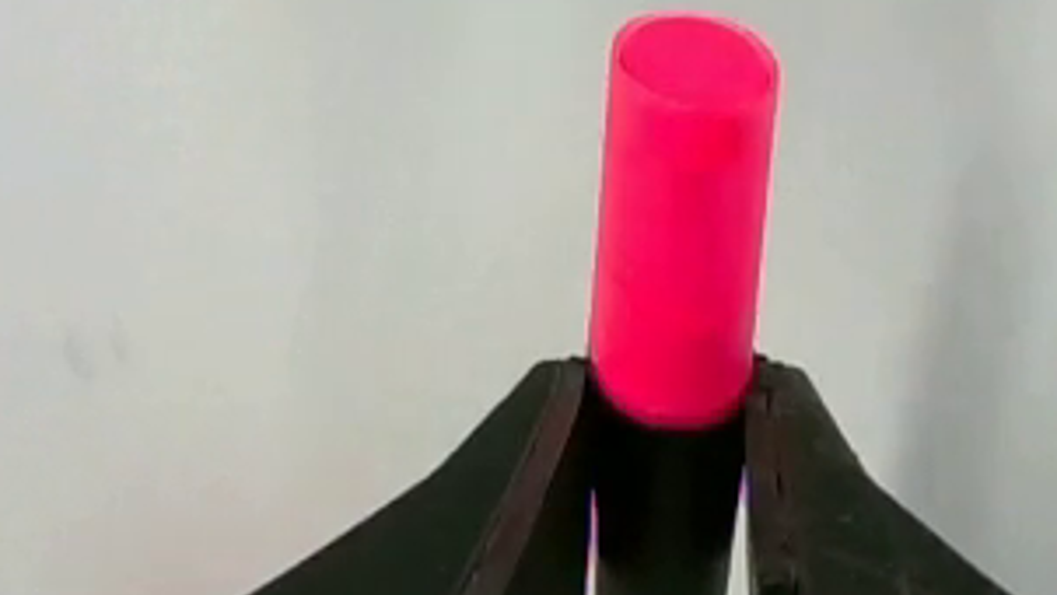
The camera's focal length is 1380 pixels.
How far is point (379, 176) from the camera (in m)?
0.365
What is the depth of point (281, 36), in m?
0.367
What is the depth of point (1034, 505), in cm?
32.7
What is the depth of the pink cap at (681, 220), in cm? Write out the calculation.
Physical span ≈ 1.5 cm
Edge pixels: (598, 214), (762, 227)
Span in pixels = √((762 − 598)² + (227 − 214)²) = 165 px
Distance = focal length × physical span ÷ span in pixels = 1380 × 1.5 ÷ 165 = 12.5 cm
